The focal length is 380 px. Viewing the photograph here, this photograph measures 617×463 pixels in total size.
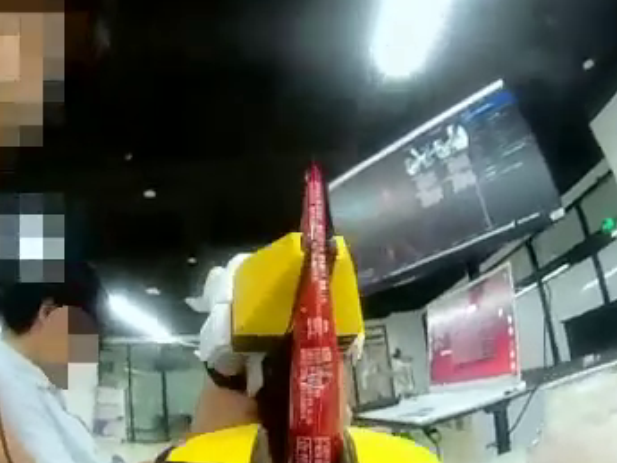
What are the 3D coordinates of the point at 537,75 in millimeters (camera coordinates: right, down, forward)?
(1593, -1111, 2126)

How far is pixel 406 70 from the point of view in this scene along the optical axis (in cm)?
188.7

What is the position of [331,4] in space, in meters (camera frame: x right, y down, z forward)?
(0.126, -1.224, 1.762)

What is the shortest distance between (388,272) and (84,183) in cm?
303.5

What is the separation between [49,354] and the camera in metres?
0.572

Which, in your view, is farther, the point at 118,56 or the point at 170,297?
the point at 170,297

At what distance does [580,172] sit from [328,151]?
2.660 meters

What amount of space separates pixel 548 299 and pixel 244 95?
4.050 meters

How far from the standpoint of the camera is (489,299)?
2.425 ft

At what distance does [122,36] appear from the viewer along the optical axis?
5.884 ft

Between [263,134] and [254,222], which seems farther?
[254,222]

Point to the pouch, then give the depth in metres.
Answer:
[312,360], 0.107 metres

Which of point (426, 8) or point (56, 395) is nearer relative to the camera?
point (56, 395)

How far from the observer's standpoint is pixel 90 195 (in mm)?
3101

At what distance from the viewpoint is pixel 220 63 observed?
2089mm

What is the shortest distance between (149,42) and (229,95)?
0.662m

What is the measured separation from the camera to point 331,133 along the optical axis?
271.7 cm

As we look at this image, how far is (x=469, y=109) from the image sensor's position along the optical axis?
0.806m
